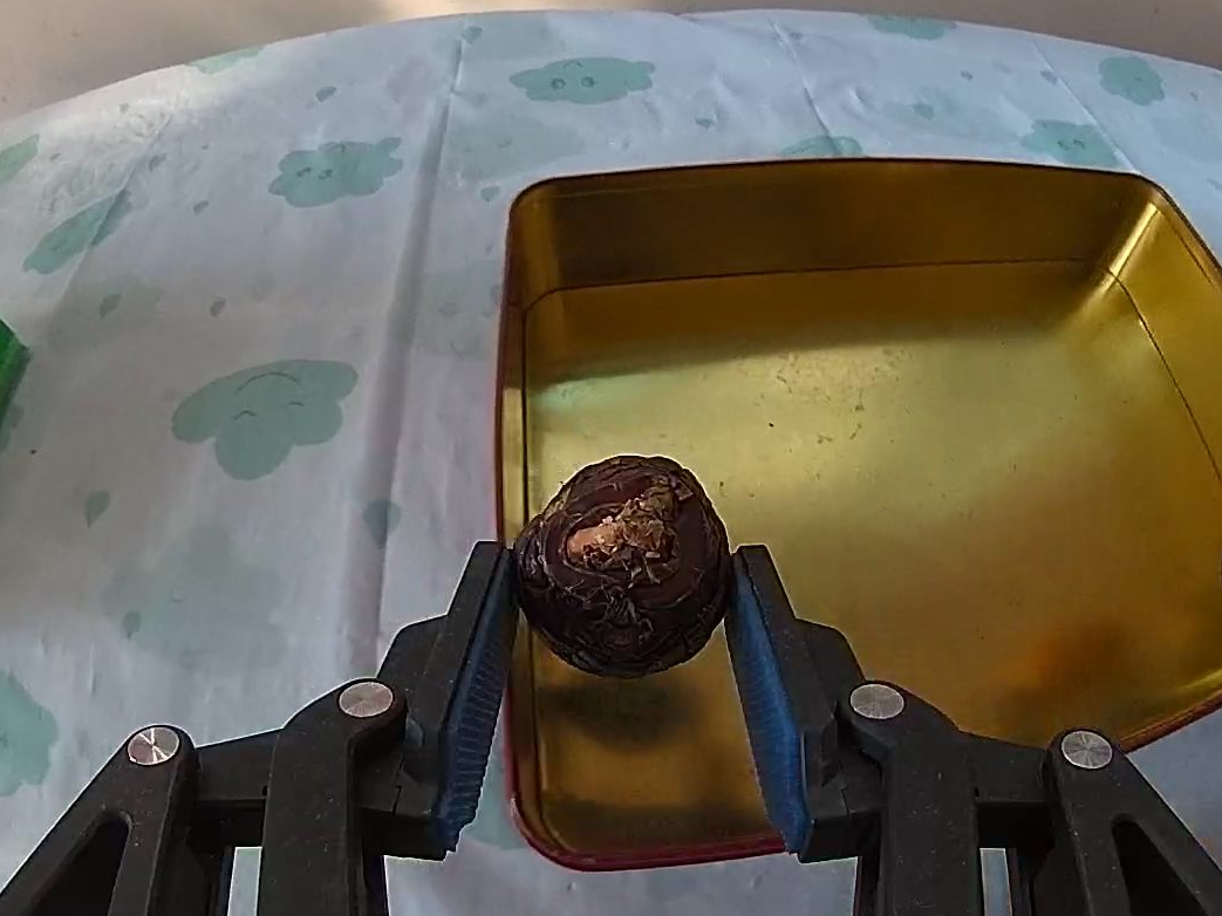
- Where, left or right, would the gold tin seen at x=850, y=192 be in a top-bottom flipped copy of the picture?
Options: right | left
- right
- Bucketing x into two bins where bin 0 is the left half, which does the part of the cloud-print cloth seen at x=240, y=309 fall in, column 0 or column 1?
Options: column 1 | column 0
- column 0
